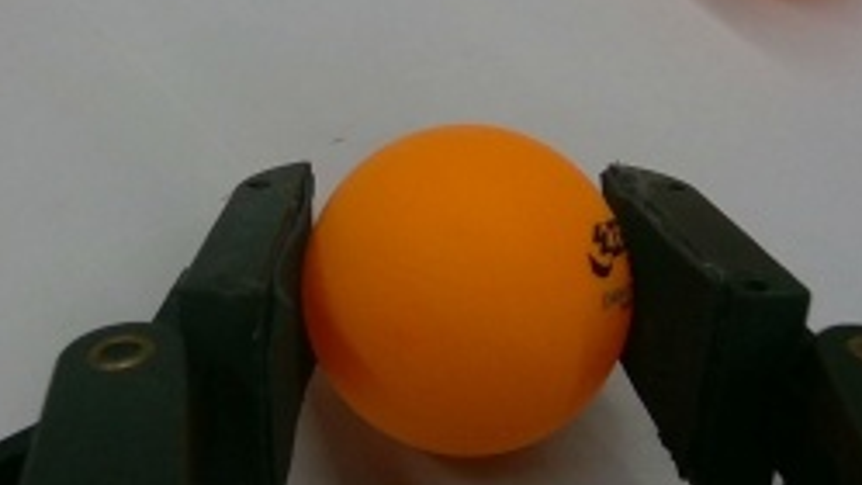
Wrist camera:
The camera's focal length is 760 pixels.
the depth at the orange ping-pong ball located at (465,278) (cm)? 6.8
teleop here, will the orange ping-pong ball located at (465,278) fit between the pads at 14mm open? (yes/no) no
